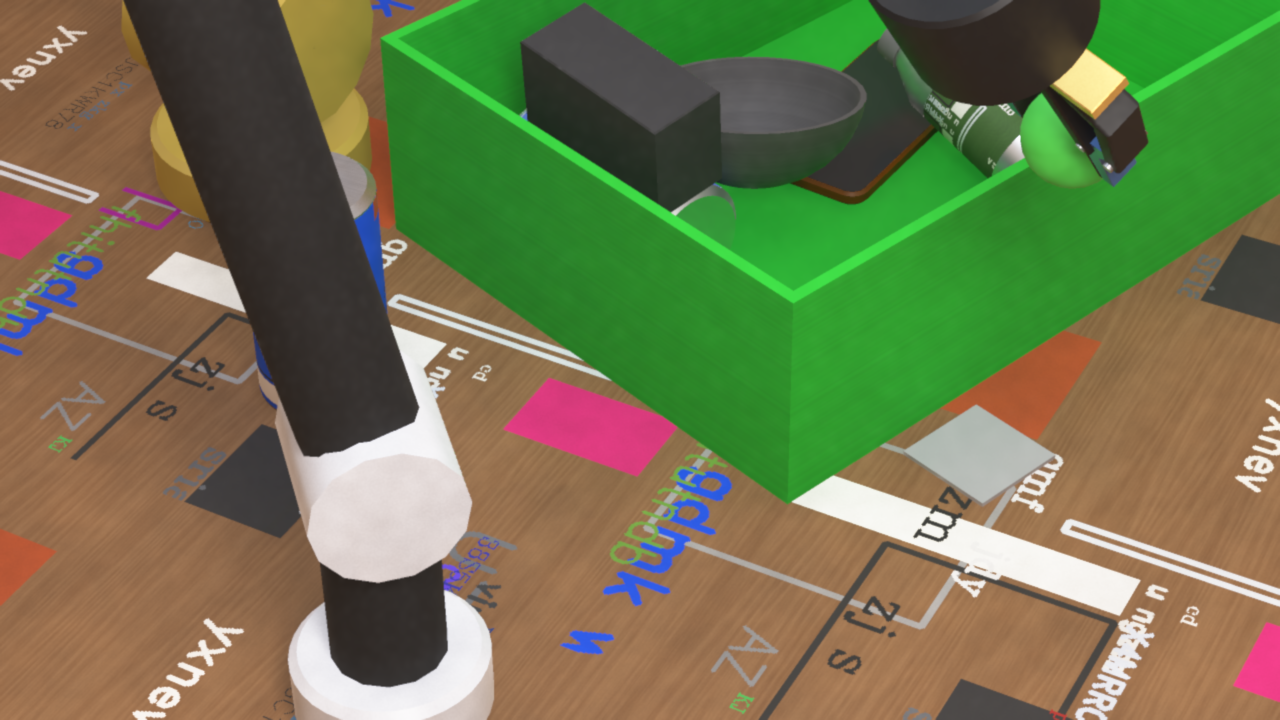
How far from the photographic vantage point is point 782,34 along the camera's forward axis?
1.629m

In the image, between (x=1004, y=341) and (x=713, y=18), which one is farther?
(x=713, y=18)

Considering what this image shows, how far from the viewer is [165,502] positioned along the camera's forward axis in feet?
4.338

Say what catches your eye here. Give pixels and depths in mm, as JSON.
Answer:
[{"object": "box", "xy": [623, 106], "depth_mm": 1353}]

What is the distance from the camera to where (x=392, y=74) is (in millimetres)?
1422

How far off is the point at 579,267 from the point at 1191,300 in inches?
12.65

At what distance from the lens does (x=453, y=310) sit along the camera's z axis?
1.435m

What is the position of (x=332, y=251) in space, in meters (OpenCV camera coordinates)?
(-0.114, -0.040, 1.035)

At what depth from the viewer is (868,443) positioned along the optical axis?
4.394 feet

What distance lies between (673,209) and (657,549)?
0.614 ft

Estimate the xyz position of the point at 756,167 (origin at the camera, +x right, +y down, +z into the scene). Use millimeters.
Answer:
(59, -97, 1409)

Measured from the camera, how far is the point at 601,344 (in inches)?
54.38

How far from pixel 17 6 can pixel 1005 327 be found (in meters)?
0.658

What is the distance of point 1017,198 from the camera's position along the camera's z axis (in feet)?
4.353

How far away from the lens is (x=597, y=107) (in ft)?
4.486

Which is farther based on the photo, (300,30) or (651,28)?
(651,28)

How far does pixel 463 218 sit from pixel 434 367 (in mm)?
84
